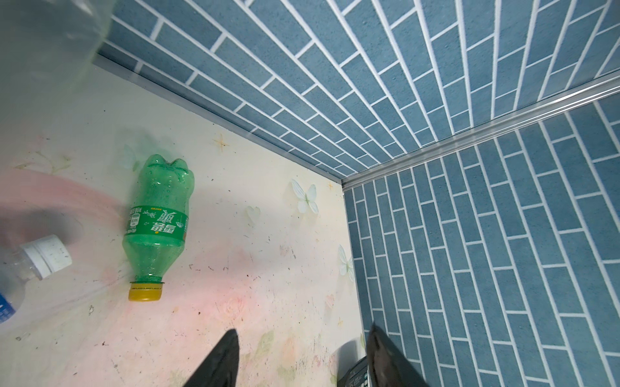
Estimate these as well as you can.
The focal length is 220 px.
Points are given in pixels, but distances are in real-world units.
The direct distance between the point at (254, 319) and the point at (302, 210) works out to 26.2 cm.
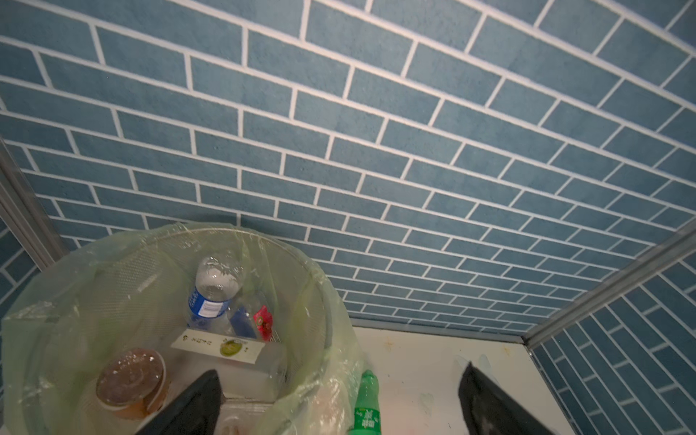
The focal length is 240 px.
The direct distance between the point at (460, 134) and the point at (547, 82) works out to 11.1 cm.
